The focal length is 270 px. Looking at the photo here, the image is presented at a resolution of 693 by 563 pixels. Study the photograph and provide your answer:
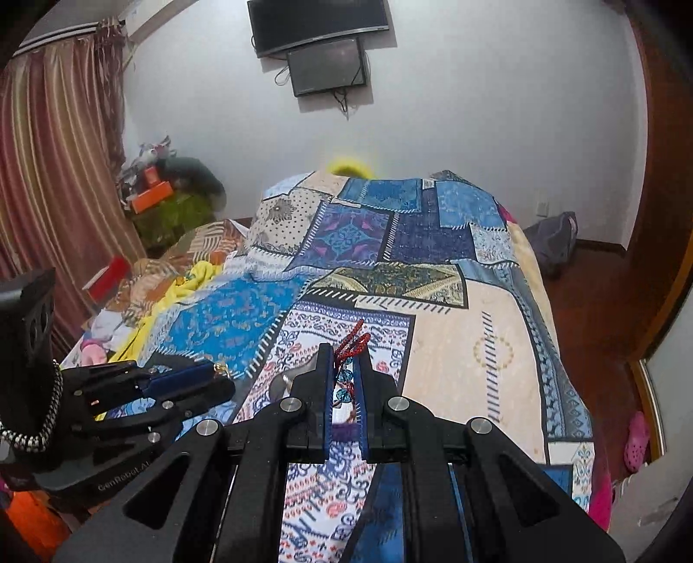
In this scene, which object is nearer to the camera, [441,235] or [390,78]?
[441,235]

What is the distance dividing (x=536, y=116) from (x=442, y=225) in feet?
3.80

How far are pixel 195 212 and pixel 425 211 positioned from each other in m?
1.54

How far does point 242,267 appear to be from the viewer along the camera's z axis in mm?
633

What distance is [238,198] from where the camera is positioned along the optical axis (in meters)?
1.74

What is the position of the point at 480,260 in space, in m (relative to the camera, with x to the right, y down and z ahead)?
(0.319, -0.057, 0.538)

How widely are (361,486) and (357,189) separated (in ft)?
2.68

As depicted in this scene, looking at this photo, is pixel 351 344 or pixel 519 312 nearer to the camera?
pixel 351 344

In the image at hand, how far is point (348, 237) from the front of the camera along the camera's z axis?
644 millimetres

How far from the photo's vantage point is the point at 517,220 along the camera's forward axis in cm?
136.3

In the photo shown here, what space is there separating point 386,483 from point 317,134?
1581 mm

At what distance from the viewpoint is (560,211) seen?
1.22 m

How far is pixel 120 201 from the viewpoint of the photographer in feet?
4.51

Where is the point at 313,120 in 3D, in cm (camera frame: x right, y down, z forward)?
(-13.6, -94.3, 131.2)

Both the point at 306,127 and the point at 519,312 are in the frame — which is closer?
the point at 519,312

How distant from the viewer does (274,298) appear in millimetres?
442

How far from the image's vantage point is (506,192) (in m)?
1.29
